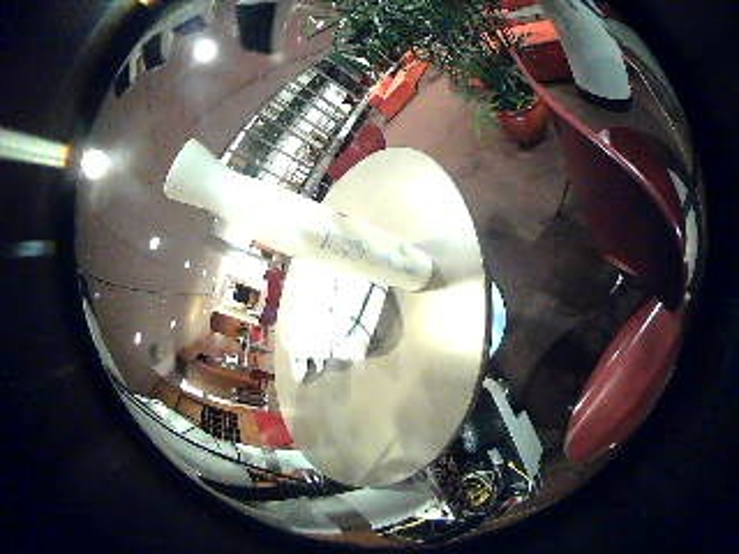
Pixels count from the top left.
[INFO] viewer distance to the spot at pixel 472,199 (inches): 43.0
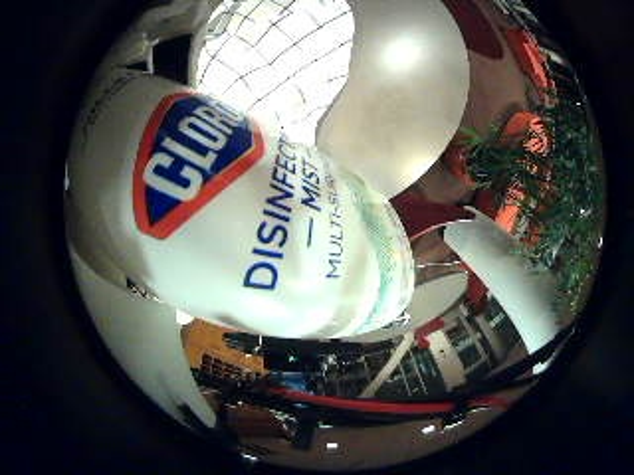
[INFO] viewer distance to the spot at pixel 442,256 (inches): 79.5
